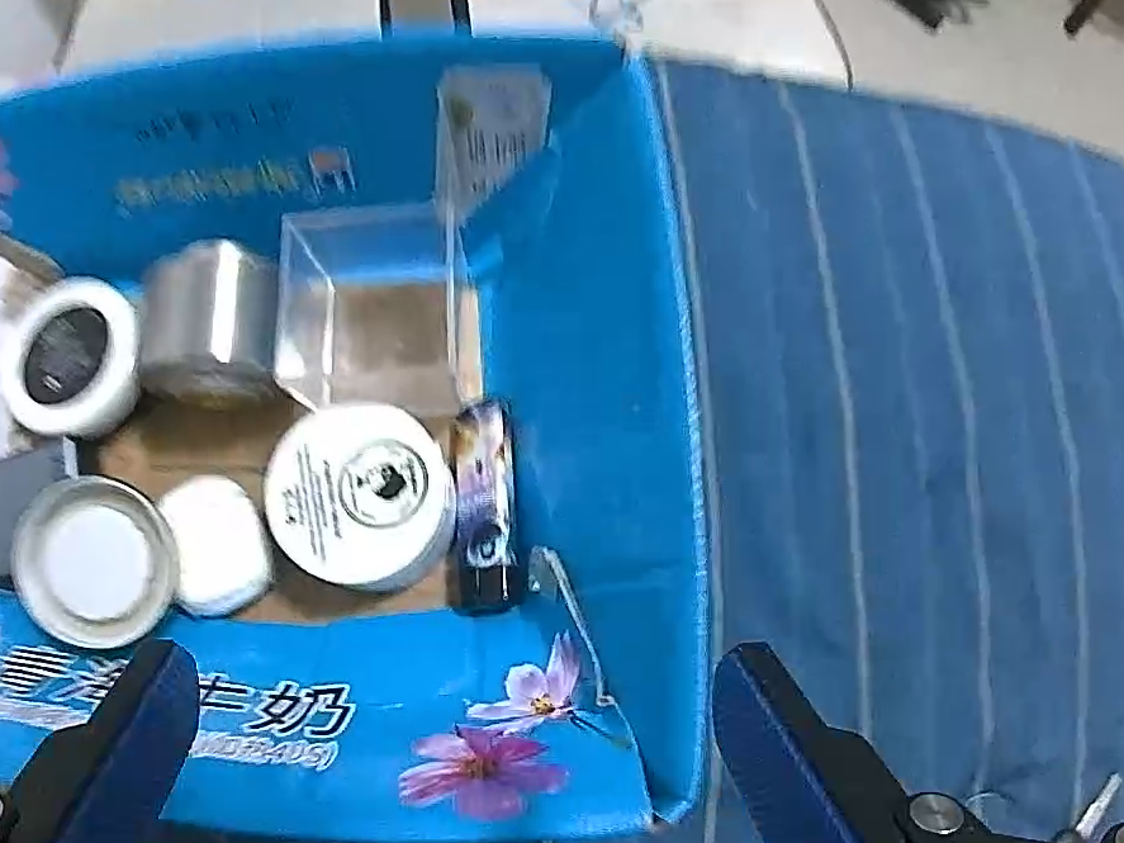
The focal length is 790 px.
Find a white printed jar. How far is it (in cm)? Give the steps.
Pixel: (361, 492)
Edges: (262, 498), (454, 498)
Span in pixels = 454 - 262 = 192 px
True span ~ 7.6 cm
Distance from the camera = focal length * true span / span in pixels = 790 * 7.6 / 192 = 31.3 cm
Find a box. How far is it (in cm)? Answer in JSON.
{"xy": [638, 369], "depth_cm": 24.3}
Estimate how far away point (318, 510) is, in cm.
30.6
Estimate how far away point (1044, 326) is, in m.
0.339
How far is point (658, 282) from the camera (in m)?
0.234
